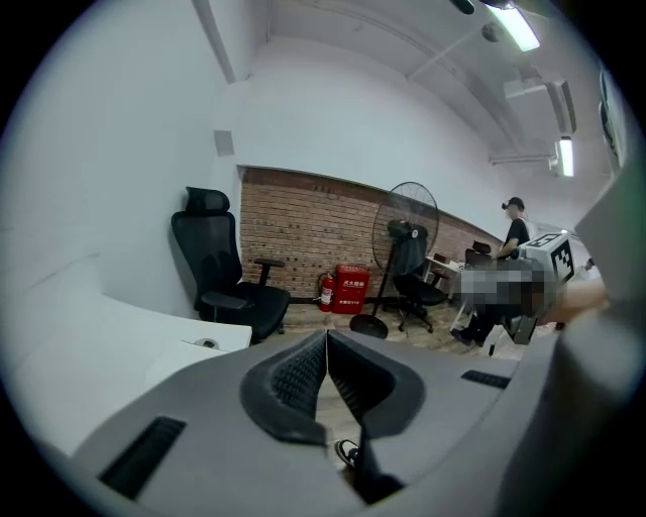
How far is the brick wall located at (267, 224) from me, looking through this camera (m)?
1.423
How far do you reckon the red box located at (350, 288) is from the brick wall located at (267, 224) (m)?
1.062
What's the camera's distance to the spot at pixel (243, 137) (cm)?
100.3
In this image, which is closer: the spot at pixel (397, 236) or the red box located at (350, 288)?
spot at pixel (397, 236)
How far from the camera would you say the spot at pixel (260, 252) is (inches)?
58.7
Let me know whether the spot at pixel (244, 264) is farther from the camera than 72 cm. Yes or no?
yes
